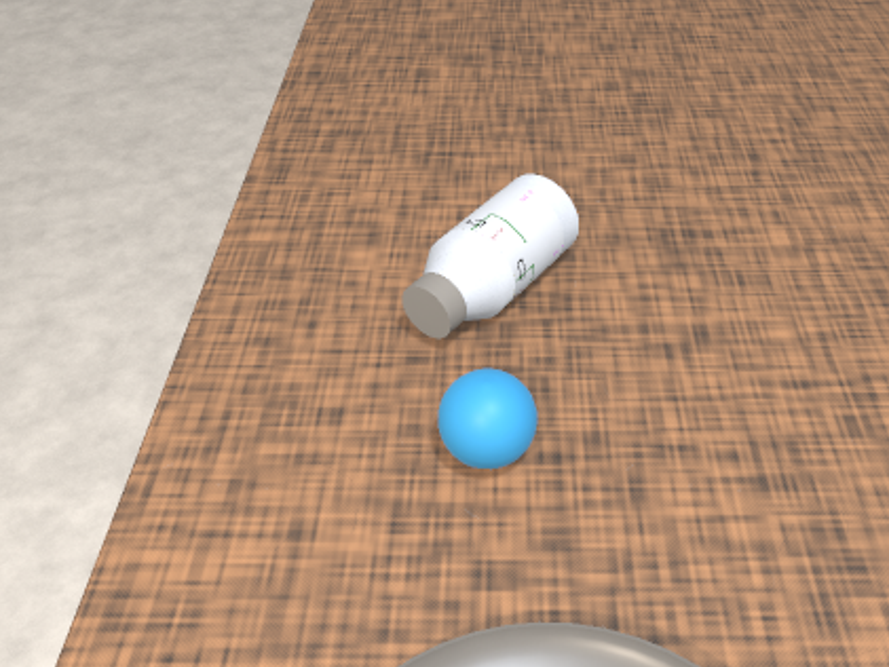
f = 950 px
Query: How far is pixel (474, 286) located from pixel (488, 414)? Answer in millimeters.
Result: 88
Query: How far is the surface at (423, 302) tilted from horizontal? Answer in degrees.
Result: 89
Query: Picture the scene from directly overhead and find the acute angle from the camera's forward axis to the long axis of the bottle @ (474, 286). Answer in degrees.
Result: 40
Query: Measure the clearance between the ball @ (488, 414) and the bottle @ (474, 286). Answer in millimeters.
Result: 39
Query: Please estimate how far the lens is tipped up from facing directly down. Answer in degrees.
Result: 47
